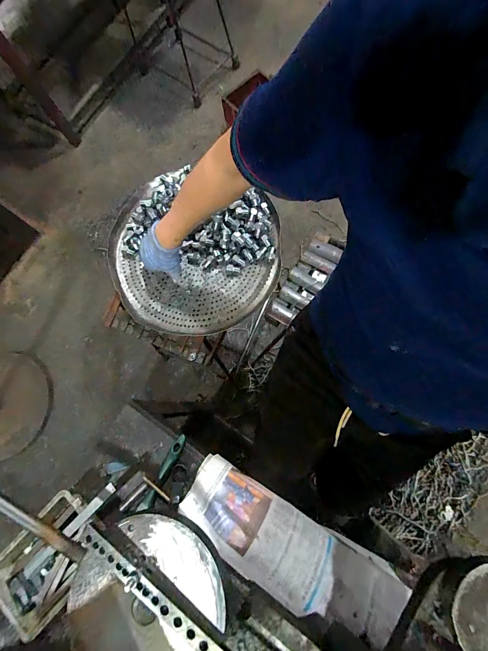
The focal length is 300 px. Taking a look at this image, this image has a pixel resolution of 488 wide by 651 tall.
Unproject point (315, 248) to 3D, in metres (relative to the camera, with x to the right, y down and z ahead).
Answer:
(0.170, -0.184, 0.715)

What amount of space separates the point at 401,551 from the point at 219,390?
2.477ft

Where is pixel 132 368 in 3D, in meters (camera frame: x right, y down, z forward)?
(-0.500, 0.193, 1.352)

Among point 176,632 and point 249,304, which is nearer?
point 176,632

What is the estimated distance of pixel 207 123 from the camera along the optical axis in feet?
5.524

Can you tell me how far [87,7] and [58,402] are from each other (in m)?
2.461

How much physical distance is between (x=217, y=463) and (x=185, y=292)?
1.161 ft

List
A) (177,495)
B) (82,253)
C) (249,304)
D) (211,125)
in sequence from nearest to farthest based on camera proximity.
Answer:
(177,495) < (249,304) < (82,253) < (211,125)

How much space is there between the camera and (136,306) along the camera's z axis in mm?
657

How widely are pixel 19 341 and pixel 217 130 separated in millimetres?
1525

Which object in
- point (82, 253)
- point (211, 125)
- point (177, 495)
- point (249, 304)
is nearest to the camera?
point (177, 495)

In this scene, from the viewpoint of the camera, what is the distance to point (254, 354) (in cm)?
126.9

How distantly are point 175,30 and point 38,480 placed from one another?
2452 mm

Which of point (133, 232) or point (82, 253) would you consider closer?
point (133, 232)

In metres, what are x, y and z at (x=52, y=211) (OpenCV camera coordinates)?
(-0.998, -0.595, 1.566)

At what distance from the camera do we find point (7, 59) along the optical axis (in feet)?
4.749

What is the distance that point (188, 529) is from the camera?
36.5 centimetres

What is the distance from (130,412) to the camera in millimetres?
549

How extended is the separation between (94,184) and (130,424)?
5.048 ft

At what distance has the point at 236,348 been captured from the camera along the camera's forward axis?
1.282 meters

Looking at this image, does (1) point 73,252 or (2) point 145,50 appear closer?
(1) point 73,252

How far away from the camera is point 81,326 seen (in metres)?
1.463

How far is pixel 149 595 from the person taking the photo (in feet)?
1.126
